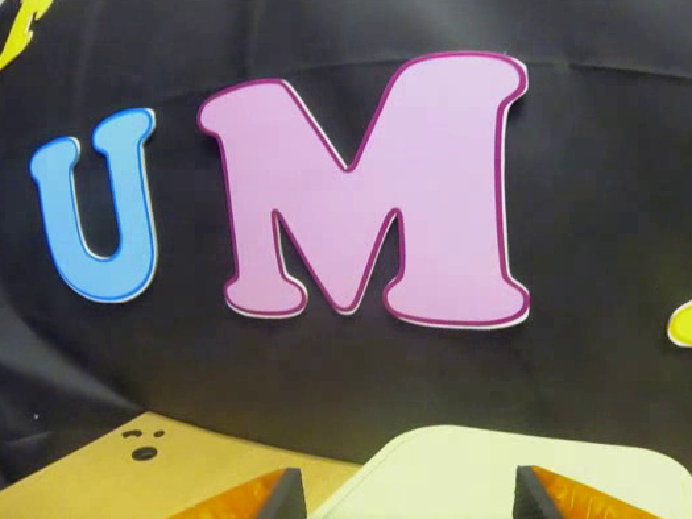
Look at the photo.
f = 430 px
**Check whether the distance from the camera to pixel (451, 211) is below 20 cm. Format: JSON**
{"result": false}

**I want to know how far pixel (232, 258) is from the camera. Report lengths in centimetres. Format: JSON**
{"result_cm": 51.1}

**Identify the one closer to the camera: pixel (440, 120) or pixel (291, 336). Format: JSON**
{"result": "pixel (440, 120)"}

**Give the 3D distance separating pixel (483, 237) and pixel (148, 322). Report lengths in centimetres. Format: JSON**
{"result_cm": 52.6}

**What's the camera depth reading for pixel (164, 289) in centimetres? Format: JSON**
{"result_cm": 57.6}

